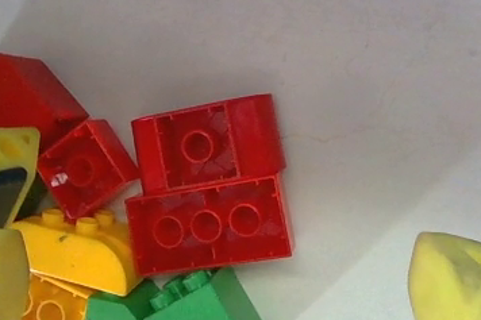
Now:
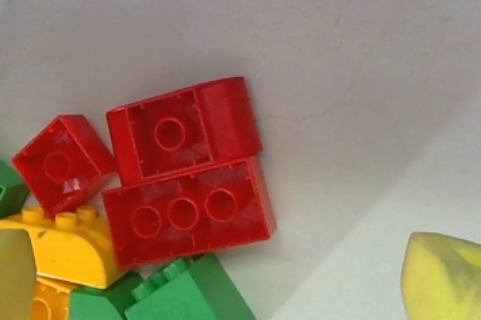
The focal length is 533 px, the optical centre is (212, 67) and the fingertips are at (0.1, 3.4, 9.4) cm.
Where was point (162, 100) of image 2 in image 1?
[192, 112]
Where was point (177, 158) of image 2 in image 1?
[200, 170]
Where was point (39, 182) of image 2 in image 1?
[61, 186]
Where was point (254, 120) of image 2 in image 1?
[279, 138]
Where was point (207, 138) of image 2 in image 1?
[235, 153]
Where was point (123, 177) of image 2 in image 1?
[147, 186]
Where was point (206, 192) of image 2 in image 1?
[230, 206]
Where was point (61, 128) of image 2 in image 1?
[86, 133]
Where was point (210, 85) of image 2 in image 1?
[240, 101]
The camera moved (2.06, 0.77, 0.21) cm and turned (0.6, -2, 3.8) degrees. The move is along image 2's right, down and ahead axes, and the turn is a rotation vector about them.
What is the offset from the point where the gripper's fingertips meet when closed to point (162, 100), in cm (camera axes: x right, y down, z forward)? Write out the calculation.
Same point in image 1: (192, 112)
Lens distortion: small
With the camera's turn undone = (192, 112) rotated by (-0.6, 2, -3.8) degrees = (214, 118)
Parallax in x = 214 - 162 = 52 px
Pixels from centre = 214 - 212 = 2 px
Depth = (focal length * move right - pixels from centre * move ahead) / parallax = (533 * 2.06 - 2 * 0.21) / 52 = (1097.98 - 0.42) / 52 = 1097.56 / 52 = 21.1 cm
Right of the camera = (x - centre x) * depth / focal length = (162 - 212) * 21.1 / 533 = -2.0 cm
Down from the camera = (y - centre y) * depth / focal length = (100 - 67) * 21.1 / 533 = 1.3 cm
From the fingertips = (right, down, depth) - fingertips = (-2.0, 1.3, 21.1) - (0.1, 3.4, 9.4) = (-2.1, -2.1, 11.7) cm
Between the fingers? no
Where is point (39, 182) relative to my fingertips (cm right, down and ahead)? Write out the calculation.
Same point in image 1: (61, 186)
Lens distortion: small
With the camera's turn undone = (61, 186) rotated by (-0.6, 2, -3.8) degrees = (89, 200)
Parallax in x = 89 - 39 = 50 px
Pixels from centre = 89 - 212 = -123 px
Depth = (focal length * move right - pixels from centre * move ahead) / parallax = (533 * 2.06 - (-123) * 0.21) / 50 = (1097.98 - (-25.83)) / 50 = 1123.81 / 50 = 22.5 cm
Right of the camera = (x - centre x) * depth / focal length = (39 - 212) * 22.5 / 533 = -7.3 cm
Down from the camera = (y - centre y) * depth / focal length = (182 - 67) * 22.5 / 533 = 4.9 cm
From the fingertips = (right, down, depth) - fingertips = (-7.3, 4.9, 22.5) - (0.1, 3.4, 9.4) = (-7.4, 1.5, 13.1) cm
Between the fingers? no
